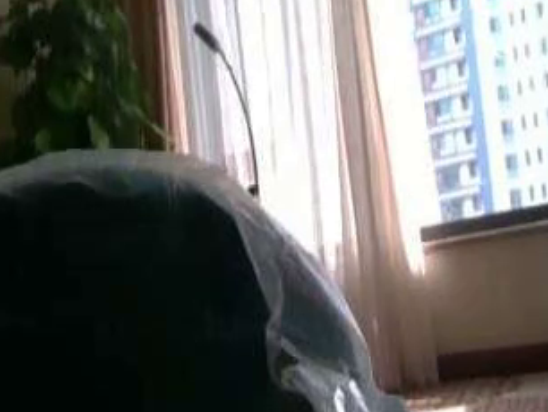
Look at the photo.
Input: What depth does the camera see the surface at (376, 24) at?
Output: Roughly 2.69 m.
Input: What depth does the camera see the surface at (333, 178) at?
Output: Roughly 2.76 m.
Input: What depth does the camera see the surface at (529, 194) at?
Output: Roughly 2.56 m.
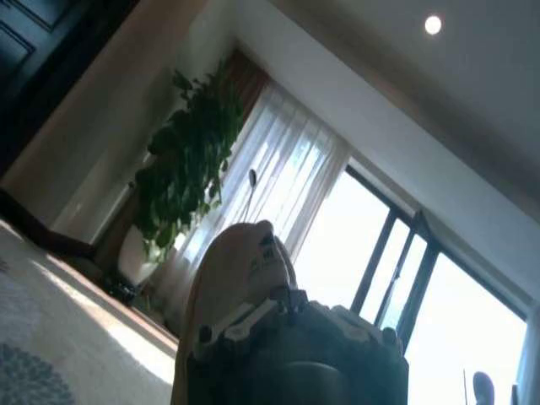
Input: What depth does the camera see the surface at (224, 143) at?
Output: Roughly 2.33 m.
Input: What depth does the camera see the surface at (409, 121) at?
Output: Roughly 2.34 m.
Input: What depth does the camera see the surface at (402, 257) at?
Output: Roughly 3.04 m.
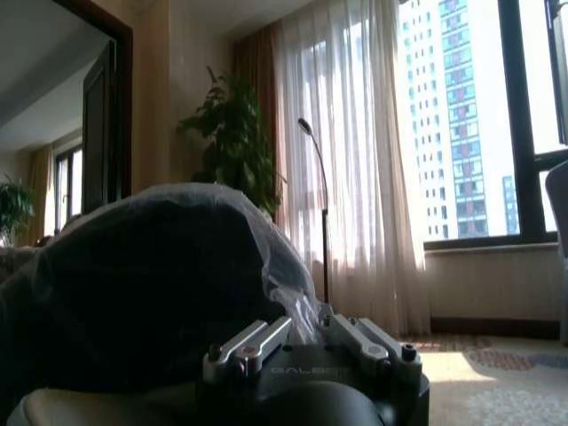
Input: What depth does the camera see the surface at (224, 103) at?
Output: Roughly 2.23 m.
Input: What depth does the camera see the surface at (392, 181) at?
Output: Roughly 2.34 m.
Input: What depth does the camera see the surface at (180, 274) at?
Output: Roughly 0.22 m.
